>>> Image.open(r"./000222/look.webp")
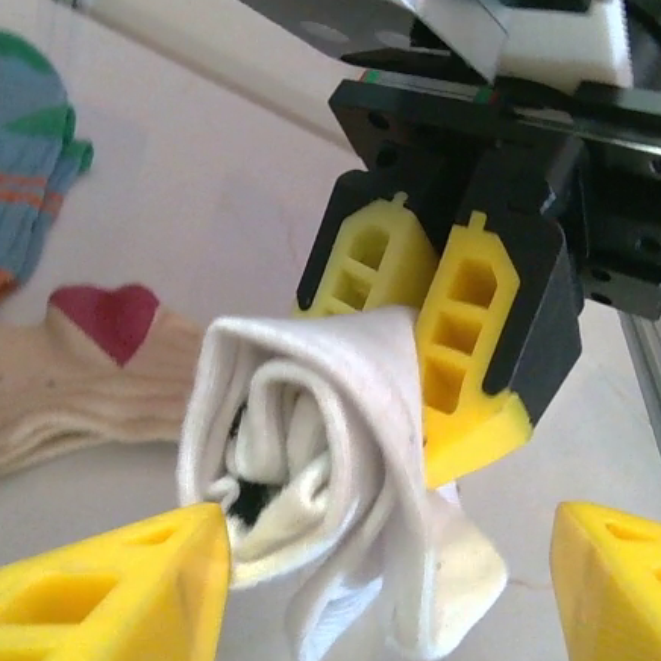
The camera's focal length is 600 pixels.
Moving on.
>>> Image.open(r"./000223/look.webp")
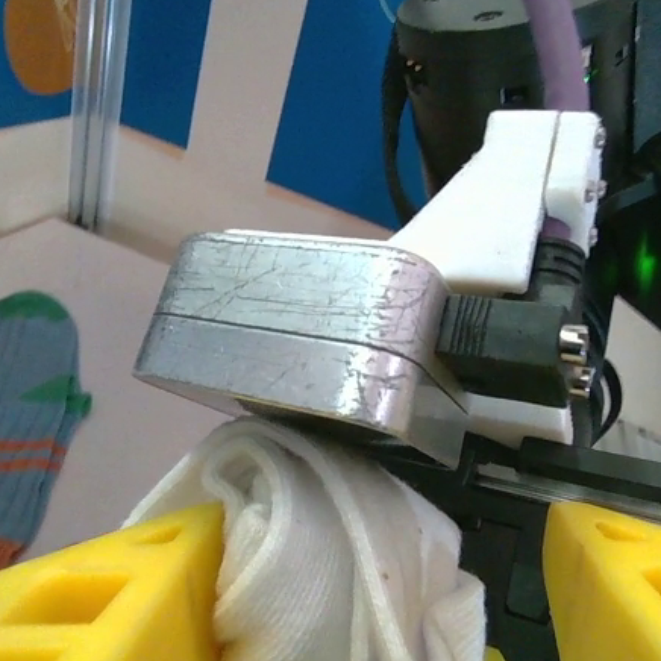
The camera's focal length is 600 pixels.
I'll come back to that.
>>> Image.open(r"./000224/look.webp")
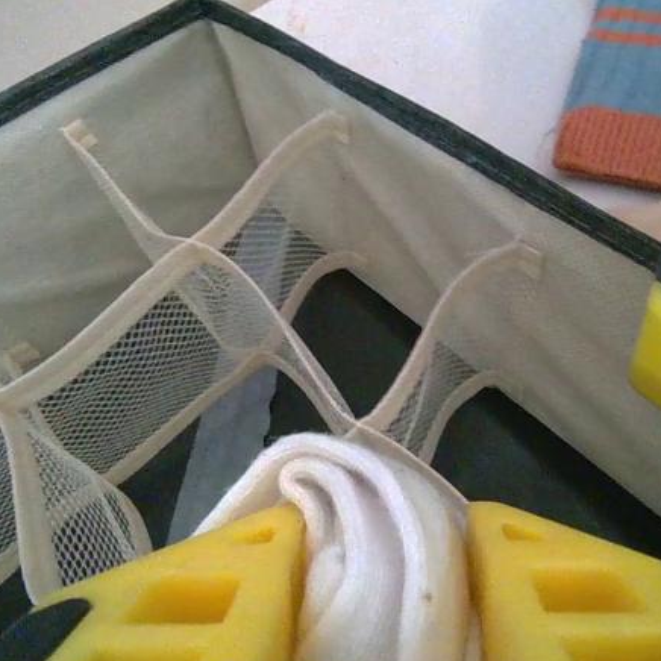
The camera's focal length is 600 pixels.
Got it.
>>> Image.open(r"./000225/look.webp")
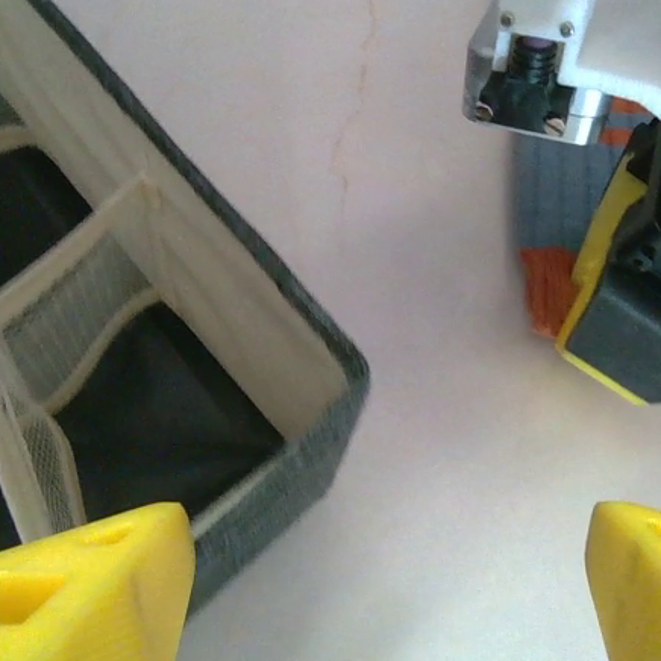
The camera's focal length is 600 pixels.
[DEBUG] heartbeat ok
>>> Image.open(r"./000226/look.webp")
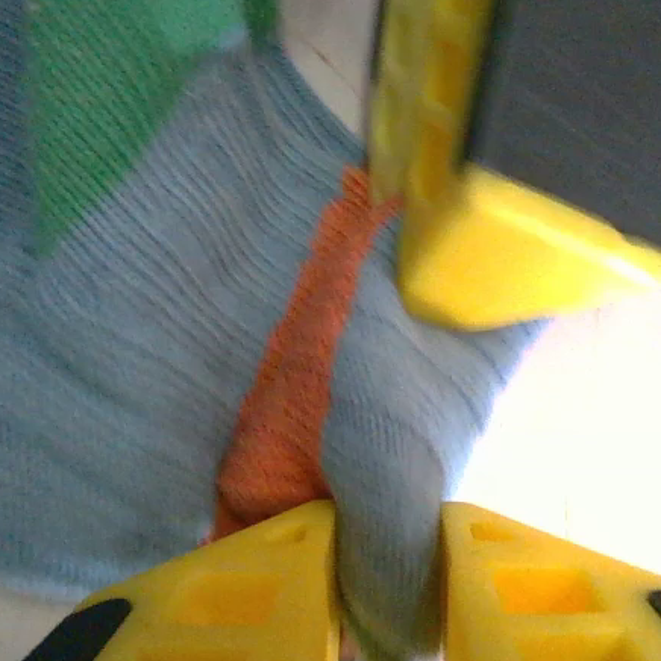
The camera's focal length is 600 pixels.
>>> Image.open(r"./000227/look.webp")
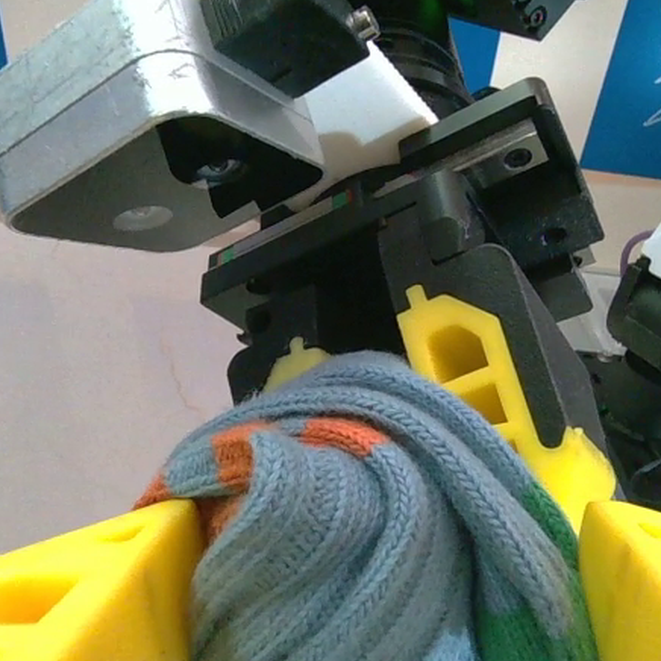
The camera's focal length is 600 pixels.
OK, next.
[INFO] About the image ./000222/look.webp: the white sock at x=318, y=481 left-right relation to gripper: left
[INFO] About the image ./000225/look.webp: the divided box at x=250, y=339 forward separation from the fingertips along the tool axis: 2.9 inches
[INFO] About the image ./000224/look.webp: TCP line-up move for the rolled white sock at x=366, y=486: left 0.1 inches and up 0.4 inches
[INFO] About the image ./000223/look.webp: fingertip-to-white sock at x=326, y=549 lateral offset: left 0.3 inches
